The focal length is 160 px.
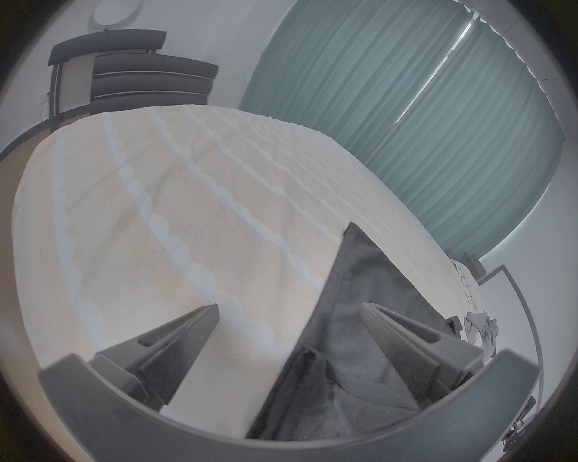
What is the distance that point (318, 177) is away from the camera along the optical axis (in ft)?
1.121

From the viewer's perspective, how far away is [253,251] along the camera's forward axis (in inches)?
5.36

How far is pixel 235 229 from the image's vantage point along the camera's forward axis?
0.142 meters

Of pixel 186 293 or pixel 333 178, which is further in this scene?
pixel 333 178

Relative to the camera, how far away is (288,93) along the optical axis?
1335mm

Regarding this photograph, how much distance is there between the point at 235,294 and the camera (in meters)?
0.105

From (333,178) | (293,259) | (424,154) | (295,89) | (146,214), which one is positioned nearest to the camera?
(146,214)

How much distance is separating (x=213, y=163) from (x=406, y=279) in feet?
1.233

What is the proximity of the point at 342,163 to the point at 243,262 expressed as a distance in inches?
24.27

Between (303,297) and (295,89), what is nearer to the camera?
(303,297)

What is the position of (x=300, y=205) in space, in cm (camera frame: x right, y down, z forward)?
(1.9, -3.8, 22.6)

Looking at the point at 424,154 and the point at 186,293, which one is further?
the point at 424,154

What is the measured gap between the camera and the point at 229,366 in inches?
2.90

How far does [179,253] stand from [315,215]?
0.179m

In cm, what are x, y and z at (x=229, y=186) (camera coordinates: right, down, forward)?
(-6.9, -5.3, 17.4)

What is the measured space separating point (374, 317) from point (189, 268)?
4.93 inches

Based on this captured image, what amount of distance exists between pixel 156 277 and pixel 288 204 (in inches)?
6.65

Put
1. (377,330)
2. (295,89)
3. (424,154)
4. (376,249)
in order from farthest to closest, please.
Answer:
1. (295,89)
2. (424,154)
3. (376,249)
4. (377,330)

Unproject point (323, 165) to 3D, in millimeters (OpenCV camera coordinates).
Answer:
(103, -188, 424)

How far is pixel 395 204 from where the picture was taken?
70.0 centimetres

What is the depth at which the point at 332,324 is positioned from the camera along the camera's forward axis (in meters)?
0.124

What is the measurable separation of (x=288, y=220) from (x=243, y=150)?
15.8 cm

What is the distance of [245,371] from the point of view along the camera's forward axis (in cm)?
7.5
